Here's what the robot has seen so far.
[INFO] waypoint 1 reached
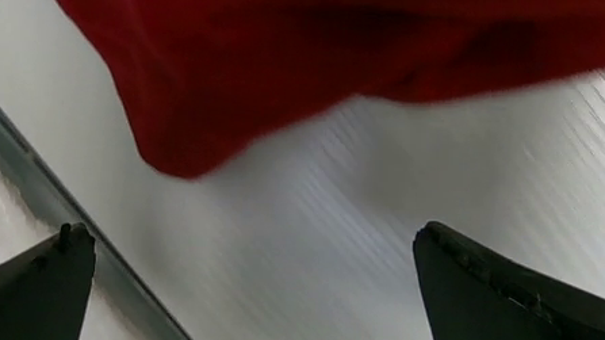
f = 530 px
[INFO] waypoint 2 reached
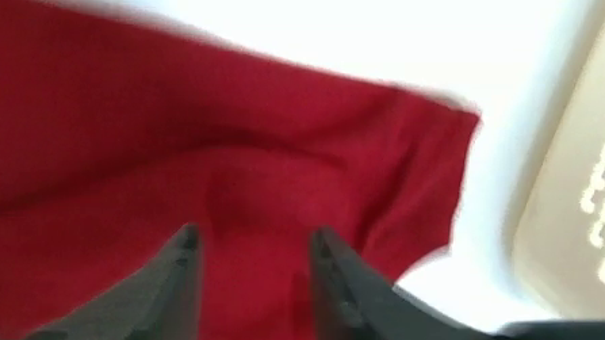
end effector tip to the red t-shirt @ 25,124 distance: 0.105 metres
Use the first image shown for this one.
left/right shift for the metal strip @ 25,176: 0.091 metres to the left
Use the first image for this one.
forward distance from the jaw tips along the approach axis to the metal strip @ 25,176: 0.052 metres
